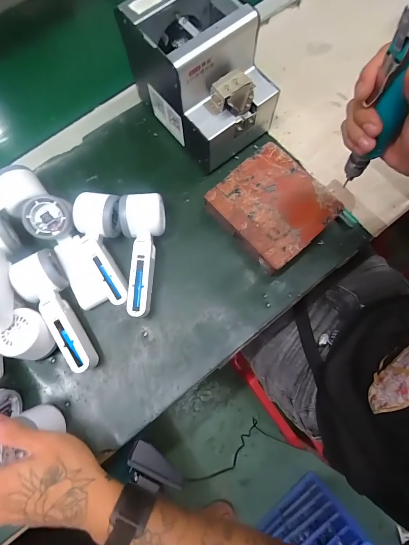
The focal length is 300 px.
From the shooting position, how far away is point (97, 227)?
1.328 ft

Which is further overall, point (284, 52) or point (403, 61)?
point (284, 52)

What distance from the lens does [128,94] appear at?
49.2 cm

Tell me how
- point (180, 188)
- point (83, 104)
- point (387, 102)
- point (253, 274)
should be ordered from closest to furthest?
point (387, 102), point (253, 274), point (180, 188), point (83, 104)

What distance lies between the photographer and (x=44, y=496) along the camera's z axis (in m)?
0.290

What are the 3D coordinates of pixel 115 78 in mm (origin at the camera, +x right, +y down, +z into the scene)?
(-258, -565, 870)

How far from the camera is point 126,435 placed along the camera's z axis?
0.373 metres

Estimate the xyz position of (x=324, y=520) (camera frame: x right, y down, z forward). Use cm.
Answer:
(29.5, 61.0, 73.6)

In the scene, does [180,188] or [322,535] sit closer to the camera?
[180,188]

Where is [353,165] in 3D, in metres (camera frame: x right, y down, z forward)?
(0.171, -0.123, 0.342)

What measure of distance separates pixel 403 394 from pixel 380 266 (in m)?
0.358

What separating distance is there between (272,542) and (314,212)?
373 millimetres

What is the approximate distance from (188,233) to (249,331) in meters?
0.160

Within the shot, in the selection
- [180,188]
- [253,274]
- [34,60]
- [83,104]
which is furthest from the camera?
[83,104]

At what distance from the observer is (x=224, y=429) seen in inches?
40.18

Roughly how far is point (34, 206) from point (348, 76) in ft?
1.757

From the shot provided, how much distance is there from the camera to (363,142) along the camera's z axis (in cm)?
29.5

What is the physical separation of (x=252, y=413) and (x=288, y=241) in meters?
0.841

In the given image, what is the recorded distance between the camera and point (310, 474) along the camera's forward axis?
0.940 metres

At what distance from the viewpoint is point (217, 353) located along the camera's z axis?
1.282 ft

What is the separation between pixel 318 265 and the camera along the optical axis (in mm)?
422

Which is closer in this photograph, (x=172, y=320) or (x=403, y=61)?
(x=403, y=61)

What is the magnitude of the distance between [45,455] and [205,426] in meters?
0.813
